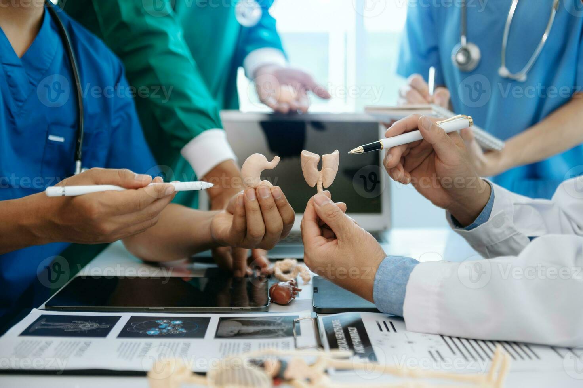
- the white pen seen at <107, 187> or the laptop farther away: The laptop.
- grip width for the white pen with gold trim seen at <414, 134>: 1.1cm.
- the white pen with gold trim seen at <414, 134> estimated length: 14.0cm.
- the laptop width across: 31.0cm.
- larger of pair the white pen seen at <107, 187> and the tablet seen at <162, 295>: The tablet.
